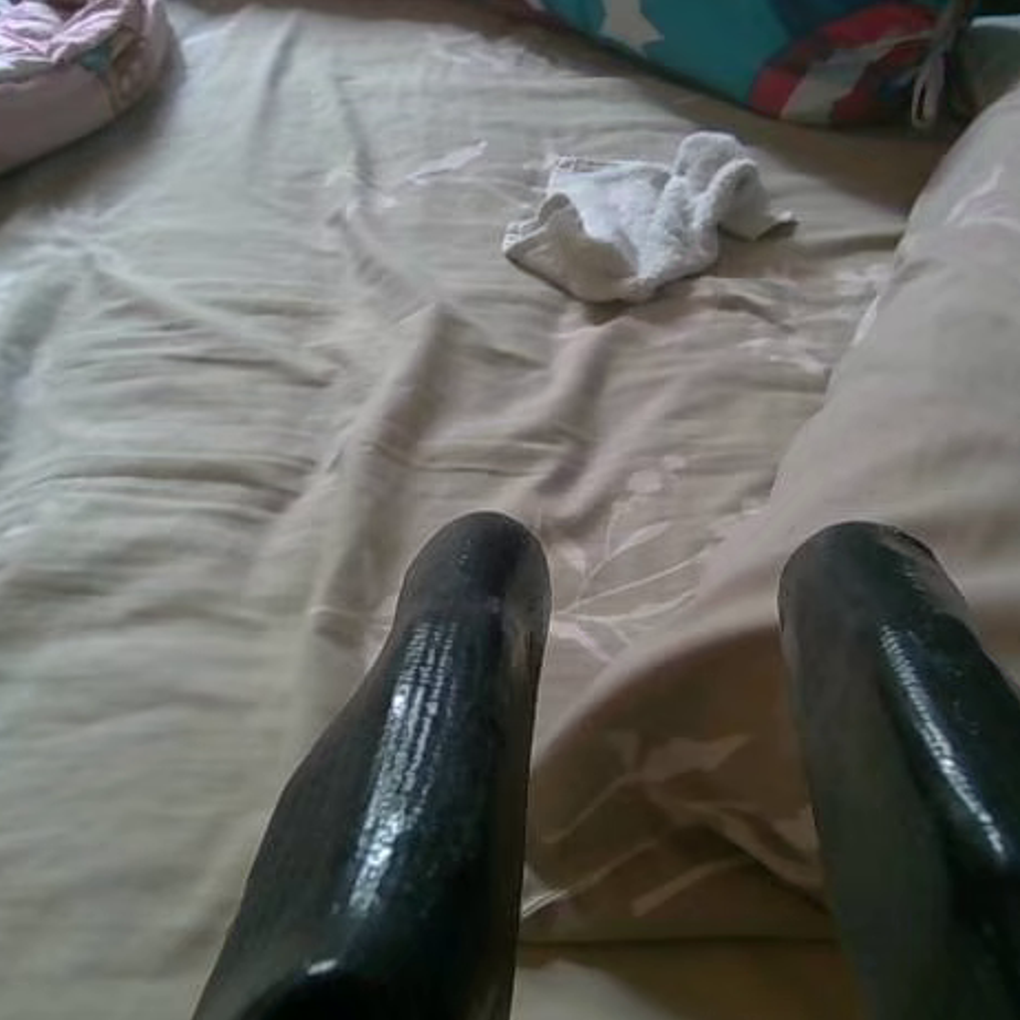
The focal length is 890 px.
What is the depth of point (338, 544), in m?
0.34
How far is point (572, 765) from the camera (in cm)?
23.3
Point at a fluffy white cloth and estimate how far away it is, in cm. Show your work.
Pixel: (639, 215)
Edge pixels: (524, 269), (748, 157)
Apparent size = √((748 - 524)² + (269 - 157)²) = 250 px
Physical size ≈ 14.2 cm
Distance = focal length · physical size / apparent size = 890 · 14.2 / 250 = 50.6 cm
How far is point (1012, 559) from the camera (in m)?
0.22
